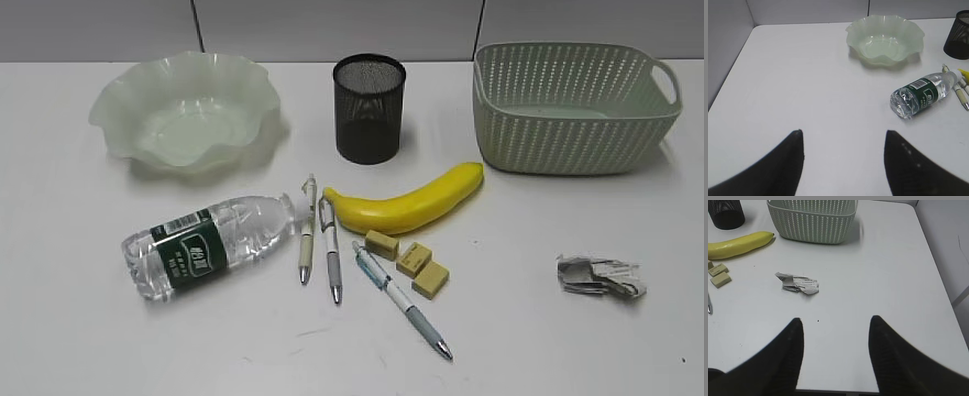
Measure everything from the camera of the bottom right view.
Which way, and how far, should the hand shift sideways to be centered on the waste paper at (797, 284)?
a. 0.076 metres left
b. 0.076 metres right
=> a. 0.076 metres left
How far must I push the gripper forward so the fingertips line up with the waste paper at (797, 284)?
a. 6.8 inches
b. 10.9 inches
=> b. 10.9 inches
